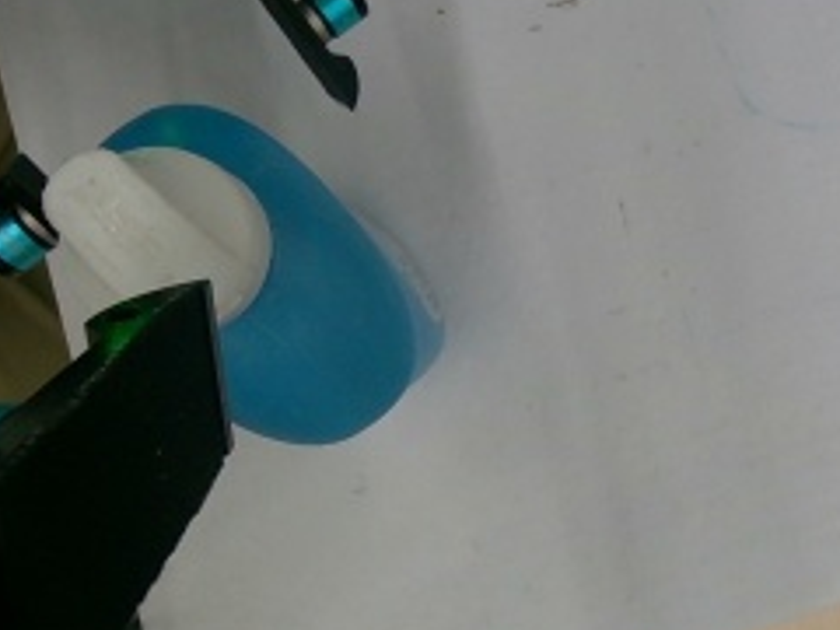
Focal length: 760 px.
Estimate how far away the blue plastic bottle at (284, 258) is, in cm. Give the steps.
Actual span ≈ 7.4 cm
Opposite edges: (216, 109), (362, 427)
Span in the image = √((362 - 216)² + (427 - 109)²) = 350 px
Distance = focal length × actual span / span in the image = 760 × 7.4 / 350 = 16.1 cm
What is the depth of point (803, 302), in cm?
32.0
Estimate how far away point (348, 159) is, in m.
0.32
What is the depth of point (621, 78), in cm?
32.7
